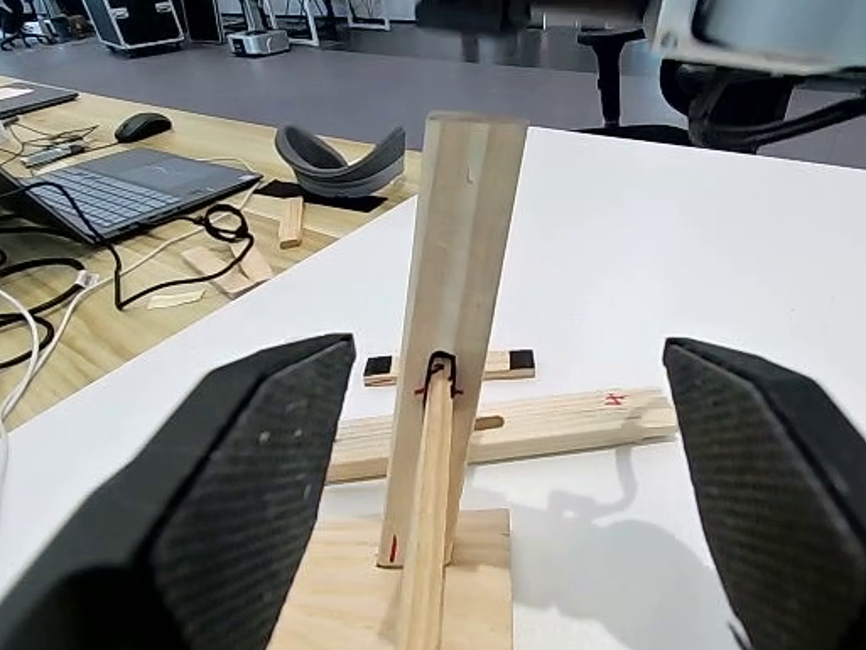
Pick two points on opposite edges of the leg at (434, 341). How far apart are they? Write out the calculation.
Real size ≈ 2.5 cm
Opposite edges: (403, 338), (486, 348)
Size in pixels = √((486 - 403)² + (348 - 338)²) = 84 px
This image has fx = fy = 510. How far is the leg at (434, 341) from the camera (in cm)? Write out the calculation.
Distance from the camera = focal length · real size / size in pixels = 510 · 2.5 / 84 = 15.2 cm
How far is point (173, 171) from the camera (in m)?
0.785
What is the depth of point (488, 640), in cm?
23.5
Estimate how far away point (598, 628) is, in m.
0.257
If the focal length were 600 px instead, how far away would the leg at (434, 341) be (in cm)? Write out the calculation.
Distance from the camera = focal length · real size / size in pixels = 600 · 2.5 / 84 = 17.9 cm
